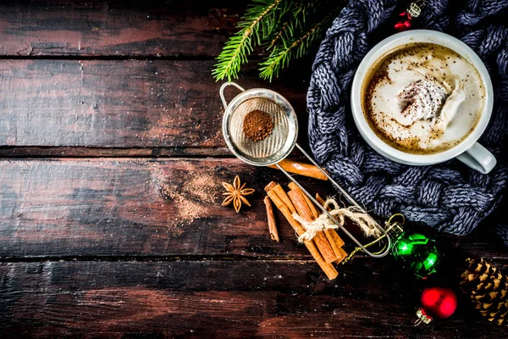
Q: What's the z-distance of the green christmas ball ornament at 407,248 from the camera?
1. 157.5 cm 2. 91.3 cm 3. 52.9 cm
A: 3
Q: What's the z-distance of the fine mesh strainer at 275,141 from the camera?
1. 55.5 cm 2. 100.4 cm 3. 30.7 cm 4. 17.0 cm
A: 1
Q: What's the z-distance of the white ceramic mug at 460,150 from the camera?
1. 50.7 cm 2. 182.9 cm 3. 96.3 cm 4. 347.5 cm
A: 1
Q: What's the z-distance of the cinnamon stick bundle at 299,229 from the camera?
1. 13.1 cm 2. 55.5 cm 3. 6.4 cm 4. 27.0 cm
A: 2
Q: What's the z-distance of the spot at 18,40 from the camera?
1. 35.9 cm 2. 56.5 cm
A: 2
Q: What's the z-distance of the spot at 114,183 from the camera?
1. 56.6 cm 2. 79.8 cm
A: 1
